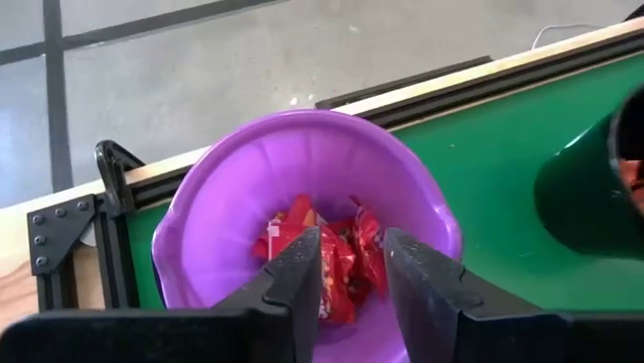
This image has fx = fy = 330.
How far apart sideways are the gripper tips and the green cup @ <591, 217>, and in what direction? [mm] right: 201
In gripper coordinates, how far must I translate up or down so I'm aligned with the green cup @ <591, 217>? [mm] down: 56
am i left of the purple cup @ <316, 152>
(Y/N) N.
